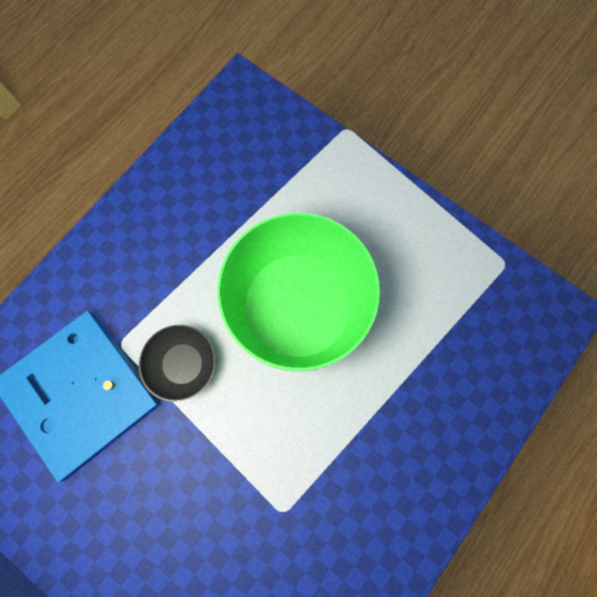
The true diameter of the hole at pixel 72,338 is 1.7 centimetres.
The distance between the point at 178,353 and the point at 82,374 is 14.7 centimetres.
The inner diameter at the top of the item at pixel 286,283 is 22.1 centimetres.
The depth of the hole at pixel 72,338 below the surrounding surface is 2.0 centimetres.
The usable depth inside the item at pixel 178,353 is 3.2 centimetres.
